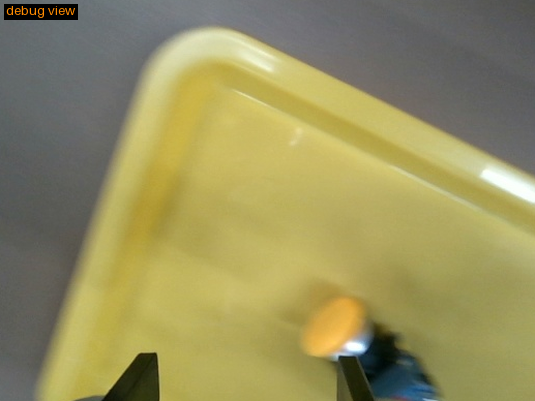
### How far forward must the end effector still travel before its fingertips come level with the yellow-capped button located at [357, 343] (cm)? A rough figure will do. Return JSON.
{"result_cm": 5}

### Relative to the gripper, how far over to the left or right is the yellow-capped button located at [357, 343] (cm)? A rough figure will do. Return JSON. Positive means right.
{"right_cm": 5}

